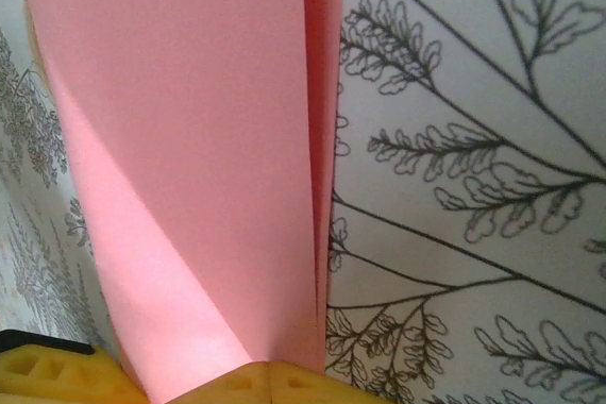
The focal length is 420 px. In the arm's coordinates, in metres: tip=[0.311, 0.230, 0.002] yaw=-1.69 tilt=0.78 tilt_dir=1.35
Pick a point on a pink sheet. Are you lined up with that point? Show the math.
Pink sheet: at (177, 66)
Where the gripper would land if lowered vertically: (276, 381)
Error right in the picture ≈ -0.019 m
Error up in the picture ≈ 0.067 m
Picture right, in the arm's axes = (cos(yaw), sin(yaw)) = (cos(-1.69), sin(-1.69)) = (-0.119, -0.993)
Picture up, in the arm's axes = (-sin(yaw), cos(yaw)) = (0.993, -0.119)
Move = error right * picture right + error up * picture up = -0.019 * (-0.119, -0.993) + 0.067 * (0.993, -0.119) = (0.069, 0.011) m
Target = tip + move = (0.311, 0.230) + (0.069, 0.011) = (0.380, 0.241) m
Distance to move = sqrt(0.069^2 + 0.011^2) = 0.070 m
Lined up (within 0.02 m)? 0.070 >= 0.02, so no
